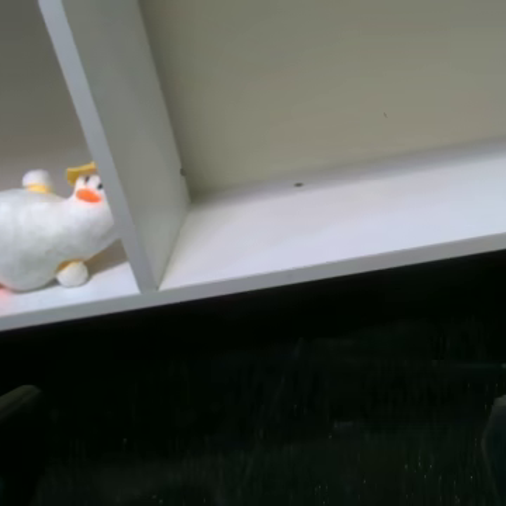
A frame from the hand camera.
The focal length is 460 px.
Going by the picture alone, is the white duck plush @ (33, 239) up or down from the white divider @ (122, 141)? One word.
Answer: down
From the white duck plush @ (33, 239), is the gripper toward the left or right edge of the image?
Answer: right
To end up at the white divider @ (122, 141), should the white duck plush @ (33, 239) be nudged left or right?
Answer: right
